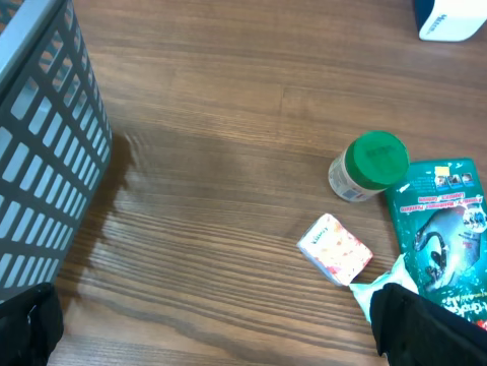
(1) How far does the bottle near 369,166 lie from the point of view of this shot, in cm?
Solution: roughly 36.7 cm
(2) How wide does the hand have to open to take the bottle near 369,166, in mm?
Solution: roughly 63 mm
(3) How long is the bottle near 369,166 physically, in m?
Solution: roughly 0.098 m
